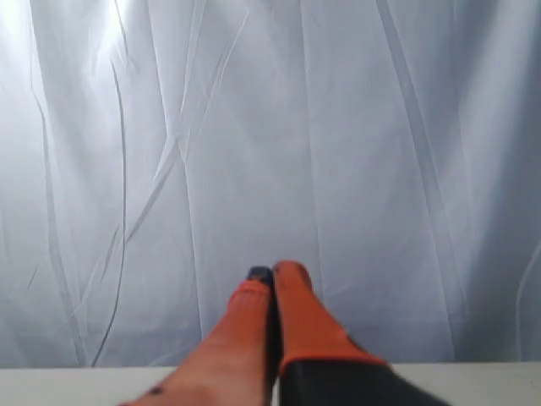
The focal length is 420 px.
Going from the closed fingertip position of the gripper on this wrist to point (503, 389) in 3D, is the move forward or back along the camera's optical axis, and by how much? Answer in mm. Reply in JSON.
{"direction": "forward", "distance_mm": 464}

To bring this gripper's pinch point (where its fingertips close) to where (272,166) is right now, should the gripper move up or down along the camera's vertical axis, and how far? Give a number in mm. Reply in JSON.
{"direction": "up", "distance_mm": 69}

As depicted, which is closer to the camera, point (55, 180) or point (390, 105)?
point (390, 105)

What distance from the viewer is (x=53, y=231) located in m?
0.856

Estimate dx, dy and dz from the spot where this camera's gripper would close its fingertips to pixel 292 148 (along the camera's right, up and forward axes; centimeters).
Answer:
(4.0, 10.1, 64.9)

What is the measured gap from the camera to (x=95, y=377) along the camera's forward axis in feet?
2.329

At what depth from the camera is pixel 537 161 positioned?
718 mm

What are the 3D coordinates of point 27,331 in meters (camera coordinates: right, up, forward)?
(-0.512, -0.311, 0.890)

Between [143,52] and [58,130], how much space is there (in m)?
0.231

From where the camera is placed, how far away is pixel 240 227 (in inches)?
31.59

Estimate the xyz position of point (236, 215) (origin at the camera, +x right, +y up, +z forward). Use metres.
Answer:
(-0.064, -0.058, 0.800)

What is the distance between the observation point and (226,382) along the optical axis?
0.065 meters

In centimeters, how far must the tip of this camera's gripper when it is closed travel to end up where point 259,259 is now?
69.5

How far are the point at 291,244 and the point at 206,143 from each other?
250 mm

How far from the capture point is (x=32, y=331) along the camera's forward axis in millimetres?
888

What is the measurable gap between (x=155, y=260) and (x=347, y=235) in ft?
1.247

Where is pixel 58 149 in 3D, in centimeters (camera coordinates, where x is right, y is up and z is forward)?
(-41.6, 7.1, 83.0)

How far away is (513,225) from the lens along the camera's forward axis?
2.417ft

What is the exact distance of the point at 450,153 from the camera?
0.736 meters

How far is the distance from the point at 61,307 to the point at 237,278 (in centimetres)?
38.1

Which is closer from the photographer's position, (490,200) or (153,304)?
(490,200)

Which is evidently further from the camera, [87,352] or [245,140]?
[87,352]

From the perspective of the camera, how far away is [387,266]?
0.776 meters

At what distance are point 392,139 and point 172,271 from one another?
0.494 metres

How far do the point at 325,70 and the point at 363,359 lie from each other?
2.344 feet

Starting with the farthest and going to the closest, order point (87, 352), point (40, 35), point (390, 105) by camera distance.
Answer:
point (87, 352) > point (40, 35) > point (390, 105)

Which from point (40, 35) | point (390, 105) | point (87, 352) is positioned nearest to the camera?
point (390, 105)
